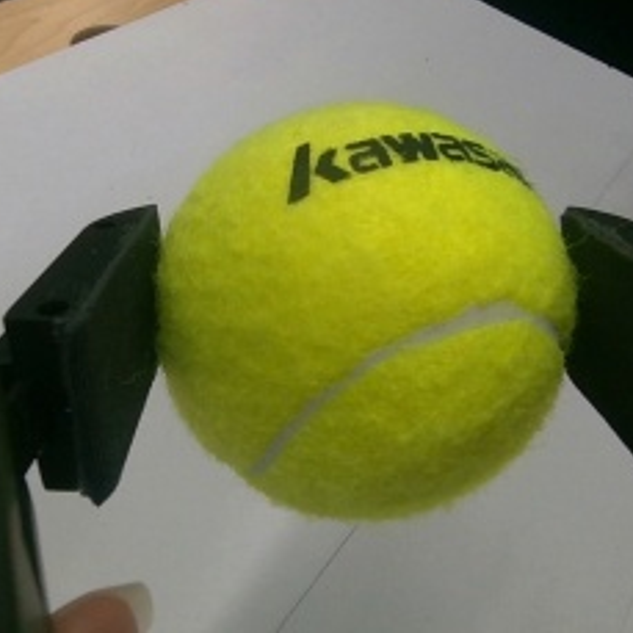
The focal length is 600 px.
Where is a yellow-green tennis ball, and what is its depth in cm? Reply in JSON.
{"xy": [366, 294], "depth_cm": 6.5}
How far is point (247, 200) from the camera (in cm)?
7.1
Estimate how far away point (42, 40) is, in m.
0.399
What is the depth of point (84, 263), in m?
0.081
